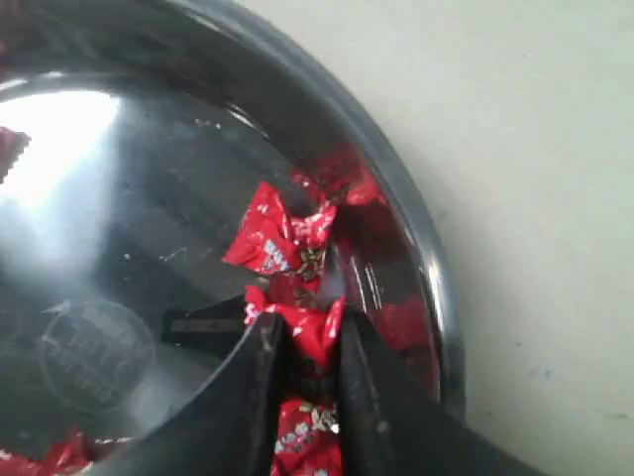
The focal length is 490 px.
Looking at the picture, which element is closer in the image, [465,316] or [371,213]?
[371,213]

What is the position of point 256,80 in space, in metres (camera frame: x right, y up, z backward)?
(-0.017, 0.039, -0.140)

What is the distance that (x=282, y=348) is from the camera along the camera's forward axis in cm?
10.0

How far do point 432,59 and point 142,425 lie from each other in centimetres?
16.0

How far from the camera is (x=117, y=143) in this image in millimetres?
165

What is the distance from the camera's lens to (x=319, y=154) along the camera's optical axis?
148mm

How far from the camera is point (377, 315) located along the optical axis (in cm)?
15.9

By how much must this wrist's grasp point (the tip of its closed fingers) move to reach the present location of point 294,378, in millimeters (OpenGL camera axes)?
(-4, -4, 12)

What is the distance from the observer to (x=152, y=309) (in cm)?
16.8

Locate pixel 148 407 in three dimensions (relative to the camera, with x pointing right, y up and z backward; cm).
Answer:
(-5.7, -6.5, -16.8)

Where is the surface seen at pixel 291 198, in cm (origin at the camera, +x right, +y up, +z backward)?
(-0.8, 0.6, -16.5)

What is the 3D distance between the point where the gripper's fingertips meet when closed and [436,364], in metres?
0.037

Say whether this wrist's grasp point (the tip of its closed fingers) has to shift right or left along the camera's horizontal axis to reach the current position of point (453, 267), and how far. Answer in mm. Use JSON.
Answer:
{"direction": "right", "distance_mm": 49}

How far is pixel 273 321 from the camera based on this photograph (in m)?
0.108

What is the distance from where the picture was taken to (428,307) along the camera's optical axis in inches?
5.21

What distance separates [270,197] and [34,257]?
0.083m

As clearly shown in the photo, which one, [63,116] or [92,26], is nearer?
[92,26]

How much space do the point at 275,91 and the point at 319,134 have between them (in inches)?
0.68

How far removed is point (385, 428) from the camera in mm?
70

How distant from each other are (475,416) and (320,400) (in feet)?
0.301

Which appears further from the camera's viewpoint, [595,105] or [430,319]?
[595,105]

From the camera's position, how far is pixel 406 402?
7.9 cm

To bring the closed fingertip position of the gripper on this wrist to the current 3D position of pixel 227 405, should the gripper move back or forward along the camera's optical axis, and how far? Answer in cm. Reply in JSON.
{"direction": "back", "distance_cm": 4.4}

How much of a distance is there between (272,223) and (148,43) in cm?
6.4
